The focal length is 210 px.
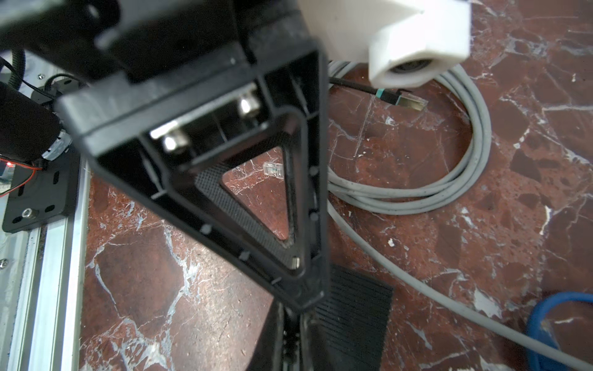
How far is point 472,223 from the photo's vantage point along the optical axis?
18.6 centimetres

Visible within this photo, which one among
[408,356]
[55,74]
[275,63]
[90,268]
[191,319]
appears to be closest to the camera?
[275,63]

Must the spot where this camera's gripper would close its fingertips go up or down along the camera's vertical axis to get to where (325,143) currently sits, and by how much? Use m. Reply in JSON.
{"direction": "up", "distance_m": 0.062}

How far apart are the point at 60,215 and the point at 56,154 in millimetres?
73

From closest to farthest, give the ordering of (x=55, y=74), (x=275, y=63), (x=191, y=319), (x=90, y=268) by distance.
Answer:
(x=275, y=63) < (x=191, y=319) < (x=90, y=268) < (x=55, y=74)

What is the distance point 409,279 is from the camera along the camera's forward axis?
0.15m

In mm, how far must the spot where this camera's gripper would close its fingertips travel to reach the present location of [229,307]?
112

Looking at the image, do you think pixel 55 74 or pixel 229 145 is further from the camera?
pixel 55 74

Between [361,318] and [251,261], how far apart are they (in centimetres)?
11.6

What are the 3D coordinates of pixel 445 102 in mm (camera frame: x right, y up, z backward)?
(174, 88, -232)

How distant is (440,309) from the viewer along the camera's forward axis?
0.17 m

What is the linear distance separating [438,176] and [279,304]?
0.20 metres

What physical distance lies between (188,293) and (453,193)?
0.25 meters

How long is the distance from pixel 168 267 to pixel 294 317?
168 mm

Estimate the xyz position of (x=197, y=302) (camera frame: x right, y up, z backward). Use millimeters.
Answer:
(-82, -96, -186)

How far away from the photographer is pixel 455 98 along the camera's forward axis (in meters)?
0.23

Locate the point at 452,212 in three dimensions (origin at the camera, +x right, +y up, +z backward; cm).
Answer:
(14.9, -2.2, -19.1)

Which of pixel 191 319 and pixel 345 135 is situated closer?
pixel 191 319

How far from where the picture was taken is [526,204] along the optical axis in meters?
0.19

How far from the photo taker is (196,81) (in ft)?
0.16

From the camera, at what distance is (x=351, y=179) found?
21.1 cm

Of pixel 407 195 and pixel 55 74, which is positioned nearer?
pixel 407 195

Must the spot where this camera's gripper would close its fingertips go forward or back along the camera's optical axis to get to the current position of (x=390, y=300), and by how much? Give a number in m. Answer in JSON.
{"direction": "forward", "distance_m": 0.053}

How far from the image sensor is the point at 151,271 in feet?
0.65

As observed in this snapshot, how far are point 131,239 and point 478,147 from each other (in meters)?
0.34

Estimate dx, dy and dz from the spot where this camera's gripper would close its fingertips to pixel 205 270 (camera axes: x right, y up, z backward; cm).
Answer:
(-7.7, -2.2, -10.1)

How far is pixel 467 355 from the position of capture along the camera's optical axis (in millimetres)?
155
